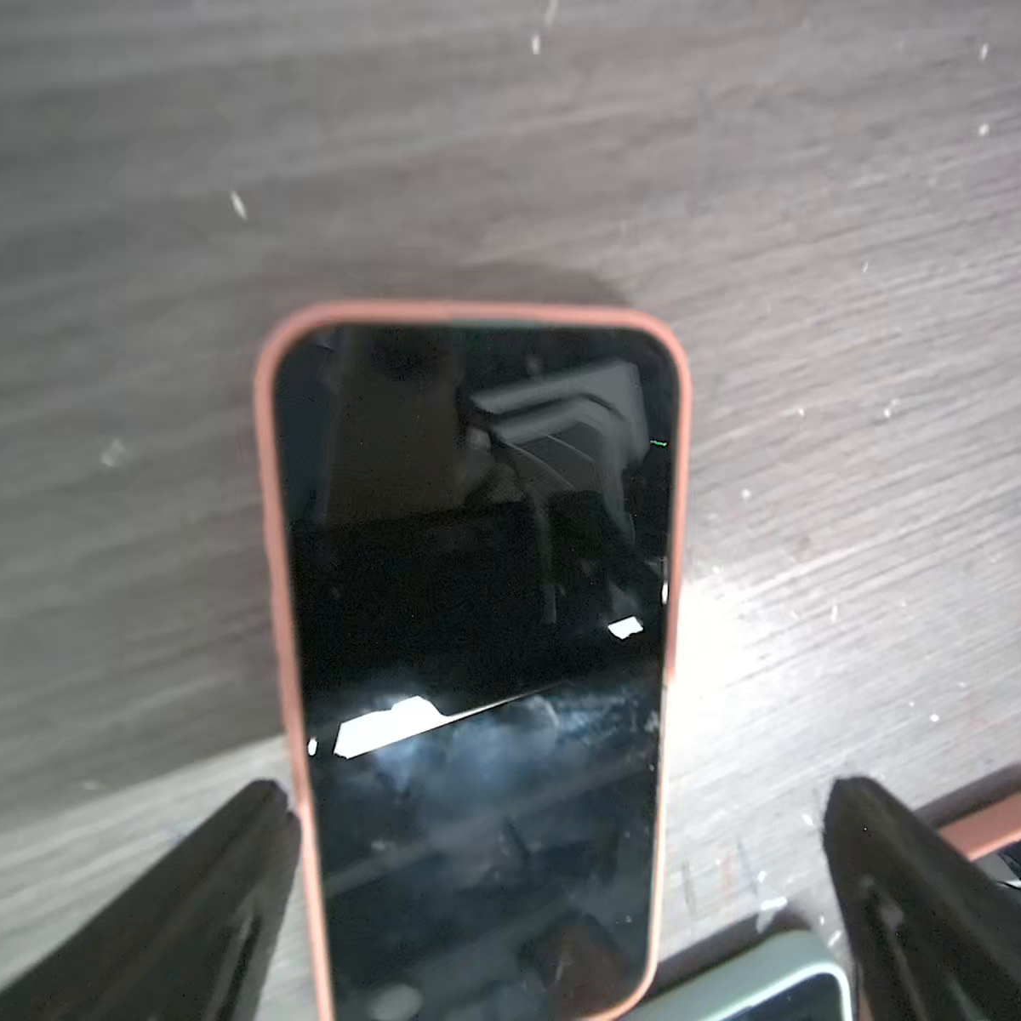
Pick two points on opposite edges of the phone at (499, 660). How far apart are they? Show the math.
True size ≈ 7.6 cm
Edge pixels: (278, 660), (676, 660)
Size in the image = 676 - 278 = 398 px
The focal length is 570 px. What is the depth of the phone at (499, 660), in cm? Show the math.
Depth = focal length × true size / size in the image = 570 × 7.6 / 398 = 10.9 cm
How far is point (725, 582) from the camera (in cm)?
12.5
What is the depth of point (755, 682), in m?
0.134
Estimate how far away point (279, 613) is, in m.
0.093
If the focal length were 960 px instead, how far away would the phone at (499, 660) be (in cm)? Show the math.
Depth = focal length × true size / size in the image = 960 × 7.6 / 398 = 18.3 cm
